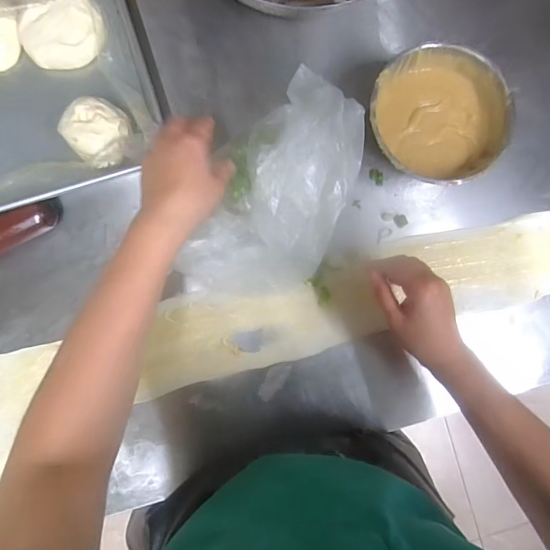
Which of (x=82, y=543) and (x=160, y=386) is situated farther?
(x=160, y=386)

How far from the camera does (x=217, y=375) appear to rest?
20.66 inches

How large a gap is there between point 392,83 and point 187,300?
0.36 m

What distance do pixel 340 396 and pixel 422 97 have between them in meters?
0.39

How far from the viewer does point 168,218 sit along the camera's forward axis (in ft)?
1.20

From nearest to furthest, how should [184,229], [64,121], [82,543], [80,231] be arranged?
1. [82,543]
2. [184,229]
3. [64,121]
4. [80,231]

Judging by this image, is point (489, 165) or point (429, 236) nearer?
point (489, 165)

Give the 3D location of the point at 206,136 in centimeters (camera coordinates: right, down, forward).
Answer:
(-6.7, -13.6, 42.3)

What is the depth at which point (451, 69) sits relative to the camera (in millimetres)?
525

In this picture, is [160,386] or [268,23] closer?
[160,386]

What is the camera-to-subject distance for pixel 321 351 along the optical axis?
532 millimetres

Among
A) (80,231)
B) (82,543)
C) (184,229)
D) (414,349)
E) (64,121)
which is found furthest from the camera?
(80,231)

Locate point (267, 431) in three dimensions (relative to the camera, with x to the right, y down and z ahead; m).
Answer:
(-0.008, 0.187, 0.512)

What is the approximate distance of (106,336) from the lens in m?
0.33

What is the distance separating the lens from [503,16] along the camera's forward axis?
0.66 m

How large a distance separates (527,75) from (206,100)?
1.443 feet

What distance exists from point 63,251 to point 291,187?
11.75 inches

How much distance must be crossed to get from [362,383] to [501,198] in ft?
1.00

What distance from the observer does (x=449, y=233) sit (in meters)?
0.55

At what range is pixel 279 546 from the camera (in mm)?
230

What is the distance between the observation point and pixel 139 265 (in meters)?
0.35

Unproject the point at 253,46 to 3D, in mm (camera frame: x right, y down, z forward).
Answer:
(-29, -309, 579)

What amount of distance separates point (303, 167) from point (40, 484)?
1.173 ft
